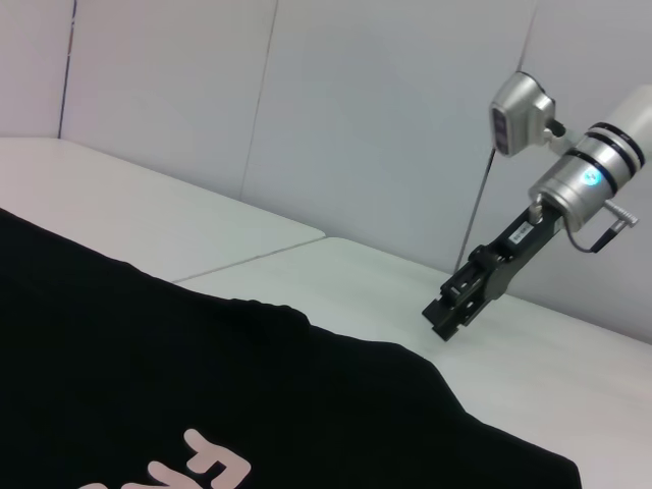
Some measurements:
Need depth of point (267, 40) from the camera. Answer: 94.7 cm
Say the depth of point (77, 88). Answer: 108.9 cm
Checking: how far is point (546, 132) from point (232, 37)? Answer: 54.6 cm
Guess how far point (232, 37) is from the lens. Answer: 96.9 cm
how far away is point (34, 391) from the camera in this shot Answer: 38.5 cm
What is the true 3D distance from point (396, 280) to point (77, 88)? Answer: 67.6 cm
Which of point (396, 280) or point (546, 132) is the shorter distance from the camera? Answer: point (546, 132)
